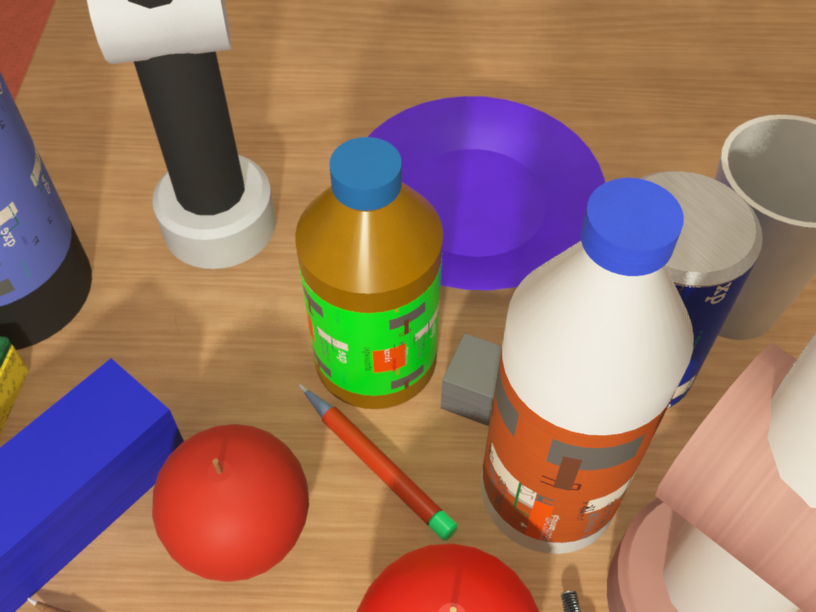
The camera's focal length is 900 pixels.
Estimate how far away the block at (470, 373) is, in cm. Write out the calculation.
Real size ≈ 4.2 cm
Opposite edges: (463, 416), (476, 337)
Size in the image = √((476 - 463)² + (416 - 337)²) = 80 px
Depth = focal length × real size / size in the image = 900 × 4.2 / 80 = 47.2 cm
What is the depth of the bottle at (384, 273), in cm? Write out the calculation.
Real size ≈ 6.4 cm
Opposite edges: (300, 273), (440, 273)
Size in the image = 440 - 300 = 140 px
Depth = focal length × real size / size in the image = 900 × 6.4 / 140 = 41.1 cm
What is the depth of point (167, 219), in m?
0.511
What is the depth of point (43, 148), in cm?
59.1
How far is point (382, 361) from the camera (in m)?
0.441
